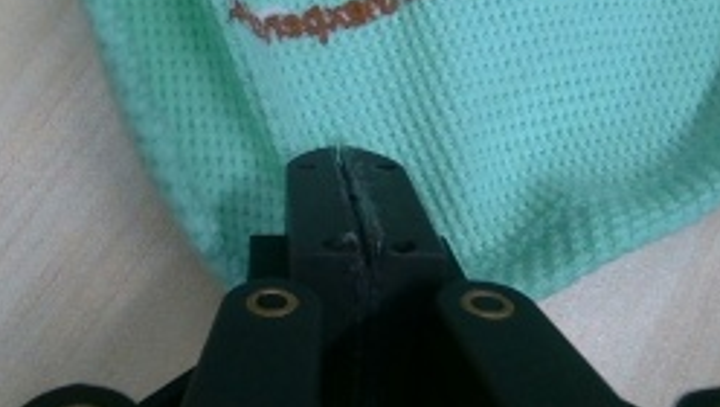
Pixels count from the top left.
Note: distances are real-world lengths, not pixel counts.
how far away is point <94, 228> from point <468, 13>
73 mm.
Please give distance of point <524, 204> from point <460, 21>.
31 mm.
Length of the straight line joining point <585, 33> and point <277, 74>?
53 mm.
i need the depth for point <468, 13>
102 mm.
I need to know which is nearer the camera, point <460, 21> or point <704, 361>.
Point <460, 21>.
